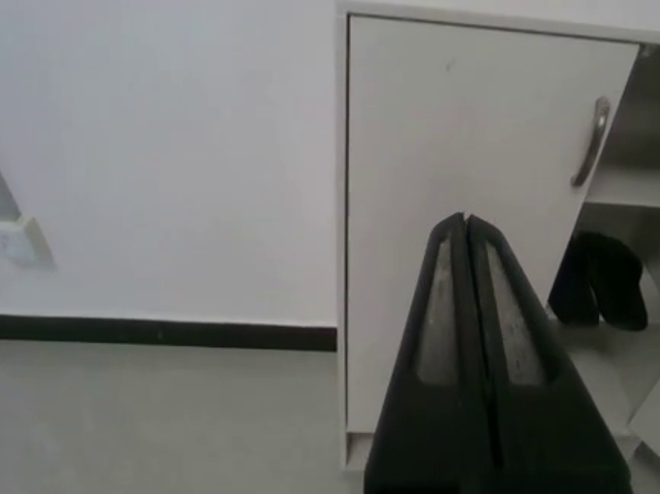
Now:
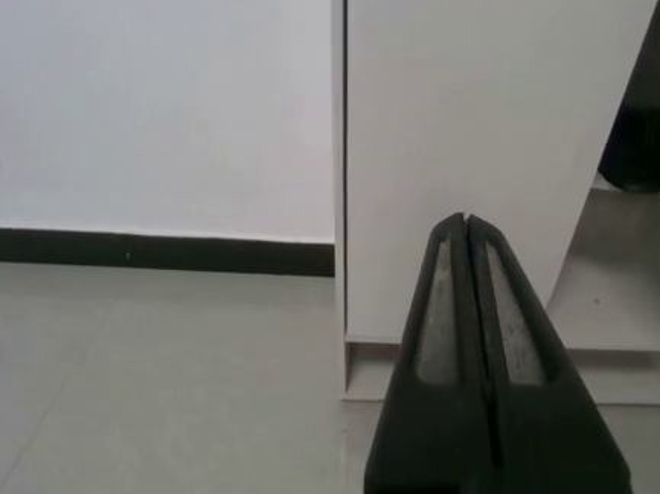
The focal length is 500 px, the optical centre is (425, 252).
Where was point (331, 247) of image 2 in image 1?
[333, 328]
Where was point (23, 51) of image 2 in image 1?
[83, 191]
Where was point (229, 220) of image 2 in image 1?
[247, 309]
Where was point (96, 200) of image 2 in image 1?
[136, 294]
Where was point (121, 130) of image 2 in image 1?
[159, 245]
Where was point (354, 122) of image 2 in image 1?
[355, 307]
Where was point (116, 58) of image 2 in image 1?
[159, 195]
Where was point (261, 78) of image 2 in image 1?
[277, 209]
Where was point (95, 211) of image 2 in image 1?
[134, 302]
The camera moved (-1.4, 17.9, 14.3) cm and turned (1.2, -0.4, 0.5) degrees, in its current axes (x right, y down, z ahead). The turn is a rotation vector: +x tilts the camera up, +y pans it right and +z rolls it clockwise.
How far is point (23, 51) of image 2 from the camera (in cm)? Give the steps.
Match in image 1: (83, 191)
Lens distortion: small
Without the rotation = (83, 191) rotated by (-1.2, 0.4, -0.5) degrees = (88, 205)
Shift in y = 205 − 51 = 154 px
Pixels from centre = 205 − 252 = -47 px
Depth = (focal length × move down − pixels from centre × move ahead) / shift = (500 × 17.9 − (-47) × 14.3) / 154 = (8950 − (-672.1)) / 154 = 9622.1 / 154 = 62.5 cm
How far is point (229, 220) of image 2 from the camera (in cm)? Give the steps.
Match in image 1: (247, 309)
Lens distortion: small
Without the rotation = (247, 309) rotated by (-1.2, 0.4, -0.5) degrees = (251, 321)
Shift in y = 321 − 220 = 101 px
Pixels from centre = 321 − 252 = 69 px
Depth = (focal length × move down − pixels from centre × move ahead) / shift = (500 × 17.9 − 69 × 14.3) / 101 = (8950 − 986.7) / 101 = 7963.3 / 101 = 78.8 cm
